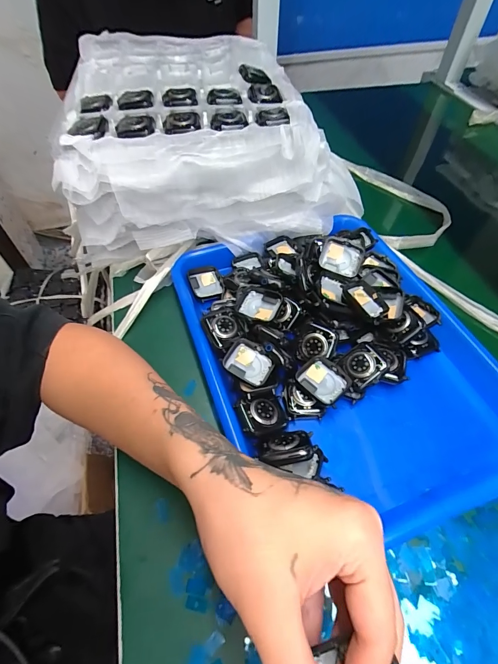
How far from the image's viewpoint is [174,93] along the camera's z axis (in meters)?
0.397

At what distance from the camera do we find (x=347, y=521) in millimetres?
153

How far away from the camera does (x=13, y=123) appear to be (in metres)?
1.238

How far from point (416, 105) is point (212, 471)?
0.964 meters

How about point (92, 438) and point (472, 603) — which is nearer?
point (472, 603)

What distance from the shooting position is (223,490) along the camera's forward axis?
0.169m

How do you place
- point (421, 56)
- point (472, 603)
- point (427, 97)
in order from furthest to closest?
point (421, 56) → point (427, 97) → point (472, 603)

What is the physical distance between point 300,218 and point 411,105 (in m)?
0.663

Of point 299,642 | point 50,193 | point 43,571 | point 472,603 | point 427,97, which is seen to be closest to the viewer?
point 299,642

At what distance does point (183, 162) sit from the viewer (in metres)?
0.349

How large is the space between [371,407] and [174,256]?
268mm

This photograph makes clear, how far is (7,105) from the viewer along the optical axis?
1.180 meters

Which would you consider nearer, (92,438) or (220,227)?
(220,227)

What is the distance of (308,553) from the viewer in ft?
0.492

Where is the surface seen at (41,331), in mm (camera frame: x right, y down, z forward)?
(-176, 0, 289)

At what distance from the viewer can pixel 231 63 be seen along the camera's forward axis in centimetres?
42.7

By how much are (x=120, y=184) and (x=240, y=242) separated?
0.143m

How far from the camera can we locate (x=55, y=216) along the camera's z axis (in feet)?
4.789

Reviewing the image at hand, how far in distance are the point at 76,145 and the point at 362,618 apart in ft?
1.388

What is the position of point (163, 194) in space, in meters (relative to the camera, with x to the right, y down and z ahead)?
(-0.087, -0.141, 0.350)

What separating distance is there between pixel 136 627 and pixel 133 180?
14.31 inches

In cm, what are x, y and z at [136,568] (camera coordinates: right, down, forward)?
(-8.1, 17.1, 24.6)
